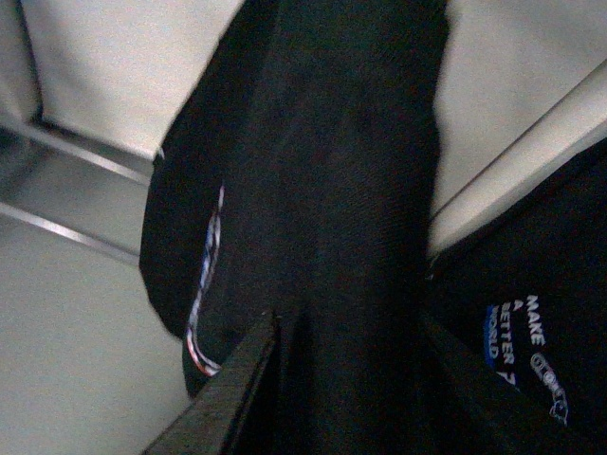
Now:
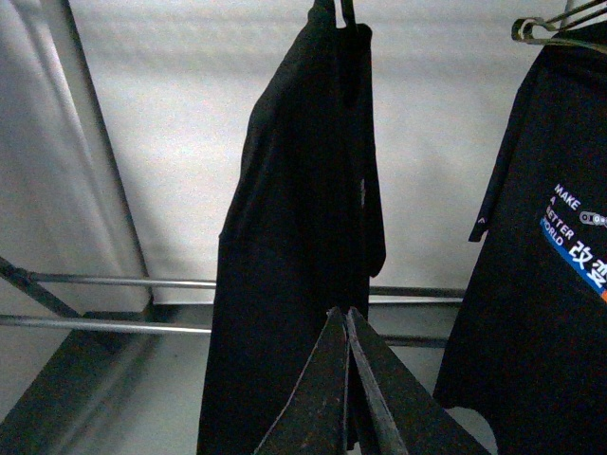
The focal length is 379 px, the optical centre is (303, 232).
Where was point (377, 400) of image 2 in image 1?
on the gripper
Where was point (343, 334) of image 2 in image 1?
on the gripper
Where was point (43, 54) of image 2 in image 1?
out of view
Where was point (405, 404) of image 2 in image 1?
on the gripper
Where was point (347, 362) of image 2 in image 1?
on the gripper
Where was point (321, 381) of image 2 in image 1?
on the gripper
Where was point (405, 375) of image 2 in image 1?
on the gripper
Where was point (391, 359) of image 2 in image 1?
on the gripper
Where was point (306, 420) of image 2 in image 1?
on the gripper
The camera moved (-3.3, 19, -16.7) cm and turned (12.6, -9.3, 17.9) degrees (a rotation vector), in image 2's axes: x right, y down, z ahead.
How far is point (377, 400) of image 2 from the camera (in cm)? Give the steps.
Same point in image 1: it moves with the camera, so can't triangulate
Depth by eye ≈ 6.8 cm
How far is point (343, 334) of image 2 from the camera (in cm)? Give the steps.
Same point in image 1: it moves with the camera, so can't triangulate
Depth by eye ≈ 8.6 cm
